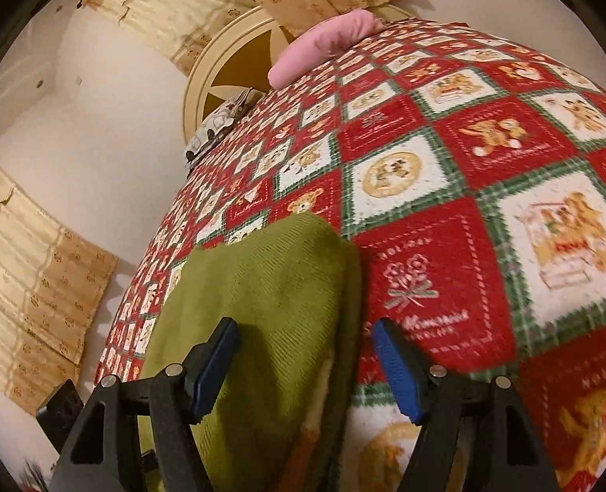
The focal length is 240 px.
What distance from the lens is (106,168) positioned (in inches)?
63.70

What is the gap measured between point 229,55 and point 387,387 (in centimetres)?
170.3

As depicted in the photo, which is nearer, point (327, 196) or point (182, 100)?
point (327, 196)

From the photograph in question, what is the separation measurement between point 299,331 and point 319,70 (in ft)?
2.94

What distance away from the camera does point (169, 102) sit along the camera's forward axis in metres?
1.43

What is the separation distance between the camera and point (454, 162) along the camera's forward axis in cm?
13.2

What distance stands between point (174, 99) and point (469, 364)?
206.7 centimetres

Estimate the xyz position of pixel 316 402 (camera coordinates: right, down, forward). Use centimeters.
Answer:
(0.6, 7.0, 9.2)

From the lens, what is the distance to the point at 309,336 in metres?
0.10

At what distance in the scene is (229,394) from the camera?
91 millimetres

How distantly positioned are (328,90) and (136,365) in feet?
2.23

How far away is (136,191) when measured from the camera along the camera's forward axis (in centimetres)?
185.4

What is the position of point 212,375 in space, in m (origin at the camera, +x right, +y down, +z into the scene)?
(-0.034, 0.048, 0.076)

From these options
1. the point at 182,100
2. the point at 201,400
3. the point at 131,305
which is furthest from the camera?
the point at 182,100

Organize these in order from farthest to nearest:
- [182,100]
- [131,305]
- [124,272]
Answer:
[124,272]
[182,100]
[131,305]

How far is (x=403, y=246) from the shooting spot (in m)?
0.13

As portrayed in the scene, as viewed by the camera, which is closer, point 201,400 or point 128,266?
point 201,400

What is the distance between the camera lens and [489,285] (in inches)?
3.27

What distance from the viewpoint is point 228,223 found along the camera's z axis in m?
0.33

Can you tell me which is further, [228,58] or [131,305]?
[228,58]

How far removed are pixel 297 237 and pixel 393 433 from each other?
106 millimetres

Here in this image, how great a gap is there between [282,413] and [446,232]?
12.0 cm

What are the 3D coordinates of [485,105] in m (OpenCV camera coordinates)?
(0.151, -0.120, 0.134)
